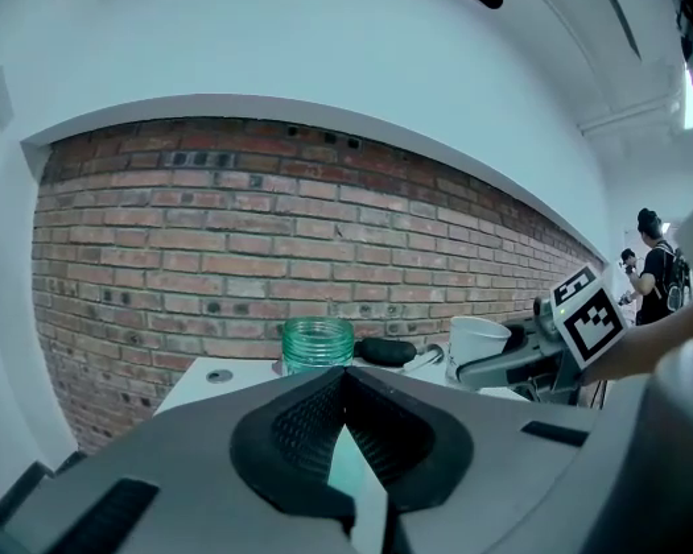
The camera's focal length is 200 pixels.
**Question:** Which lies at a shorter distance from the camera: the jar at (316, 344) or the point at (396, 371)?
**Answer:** the jar at (316, 344)

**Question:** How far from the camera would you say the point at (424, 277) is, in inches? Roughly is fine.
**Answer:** Roughly 26 in.

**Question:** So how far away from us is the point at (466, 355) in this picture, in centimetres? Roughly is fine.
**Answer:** It's 20 cm away.

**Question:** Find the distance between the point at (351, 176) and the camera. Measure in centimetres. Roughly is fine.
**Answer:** It's about 57 cm away.

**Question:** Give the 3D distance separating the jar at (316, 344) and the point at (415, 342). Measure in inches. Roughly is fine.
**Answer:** Looks like 24 in.

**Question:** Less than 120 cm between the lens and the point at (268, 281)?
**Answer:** Yep

